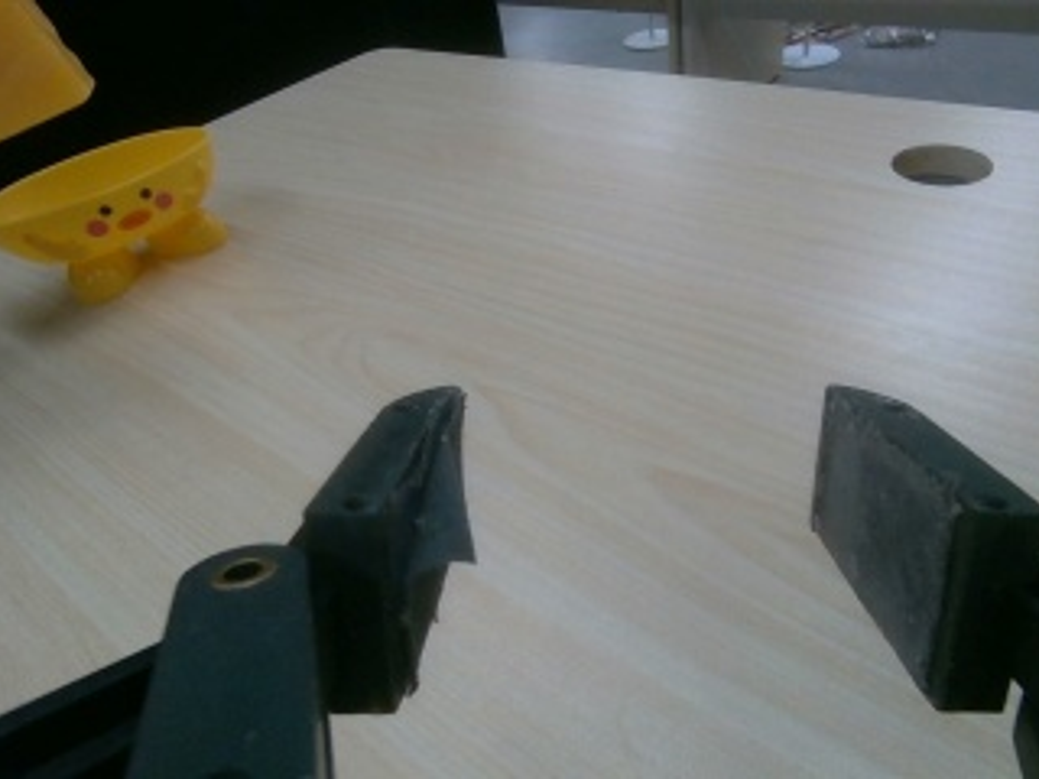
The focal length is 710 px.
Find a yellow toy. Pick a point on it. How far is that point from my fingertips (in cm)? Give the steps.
Where the fingertips would meet: pixel (631, 443), depth ≈ 11.2 cm
Yellow toy: pixel (102, 212), depth ≈ 35.9 cm
Forward = object depth - fingertip depth = 35.9 - 11.2 = 24.7 cm
Right of the fingertips ≈ -25.2 cm
Down from the fingertips ≈ -10.0 cm
Distance = √(forward² + right² + down²) = √(24.7² + (-25.2)² + (-10.0)²) = 36.7 cm
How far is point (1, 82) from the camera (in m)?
0.276
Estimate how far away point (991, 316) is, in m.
0.283
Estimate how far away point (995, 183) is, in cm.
35.5
